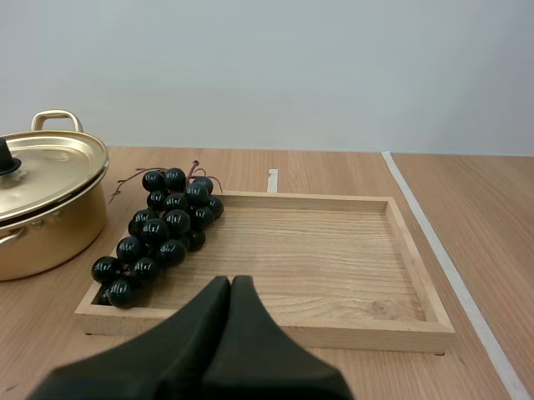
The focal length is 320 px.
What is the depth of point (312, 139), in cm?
46.6
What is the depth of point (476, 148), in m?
0.463
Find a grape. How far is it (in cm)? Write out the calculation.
Location: (163, 229)
Opposite edges: (145, 241), (164, 222)
Apparent size = sqrt((164 - 145)**2 + (241 - 222)**2) = 27 px
True size ~ 1.9 cm
Depth = focal length * true size / apparent size = 320 * 1.9 / 27 = 22.5 cm
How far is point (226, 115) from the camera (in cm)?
44.9
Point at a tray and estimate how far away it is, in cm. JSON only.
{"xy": [334, 259], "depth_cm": 28.7}
